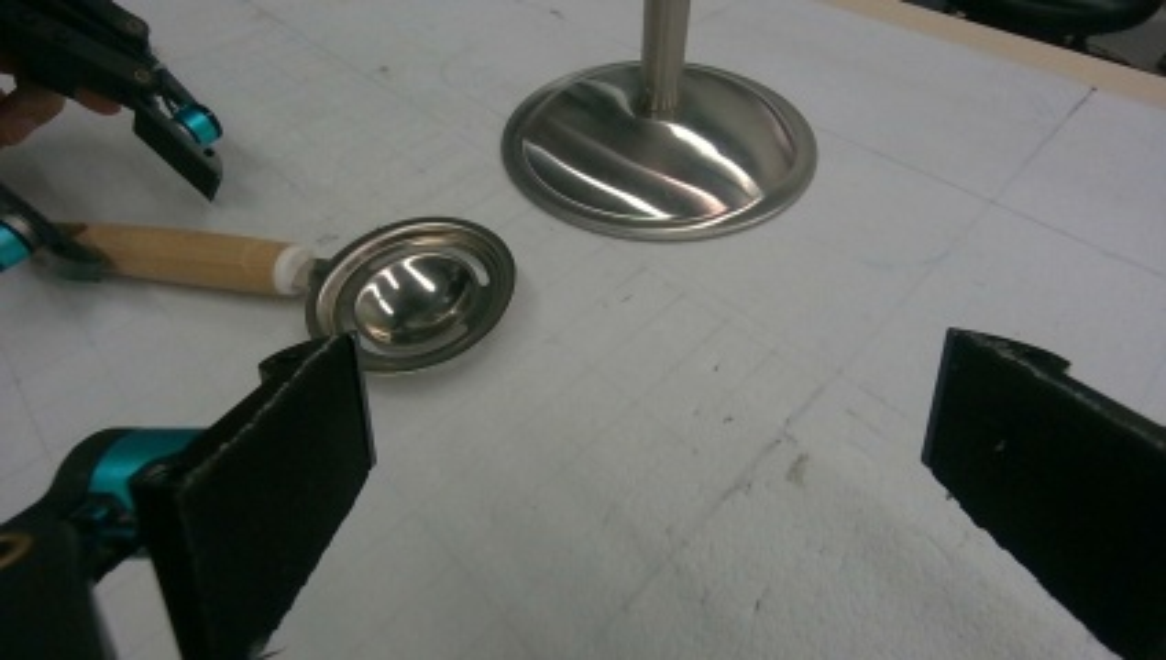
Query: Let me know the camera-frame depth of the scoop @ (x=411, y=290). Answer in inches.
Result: roughly 8.7 inches
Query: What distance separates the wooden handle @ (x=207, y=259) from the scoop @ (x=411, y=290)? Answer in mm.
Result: roughly 75 millimeters
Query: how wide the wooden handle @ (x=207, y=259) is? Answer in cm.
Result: roughly 1.9 centimeters
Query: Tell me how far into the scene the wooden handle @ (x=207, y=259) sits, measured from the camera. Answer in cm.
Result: roughly 21.7 centimeters
